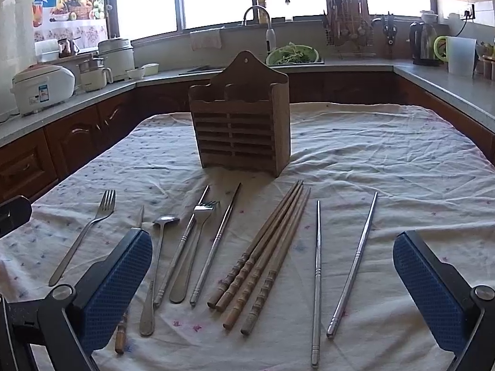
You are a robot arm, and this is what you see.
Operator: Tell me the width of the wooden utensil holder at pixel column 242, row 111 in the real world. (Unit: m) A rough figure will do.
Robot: Approximately 0.16 m.
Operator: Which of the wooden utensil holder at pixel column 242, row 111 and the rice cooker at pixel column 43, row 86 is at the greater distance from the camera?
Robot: The rice cooker is further away.
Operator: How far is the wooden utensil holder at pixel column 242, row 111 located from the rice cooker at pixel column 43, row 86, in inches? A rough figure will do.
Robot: Approximately 49 in.
